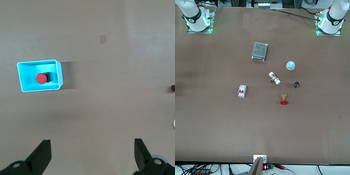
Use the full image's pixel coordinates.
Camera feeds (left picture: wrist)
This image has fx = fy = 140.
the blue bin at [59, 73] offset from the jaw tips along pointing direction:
37.9 cm.
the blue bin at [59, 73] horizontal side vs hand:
Left.
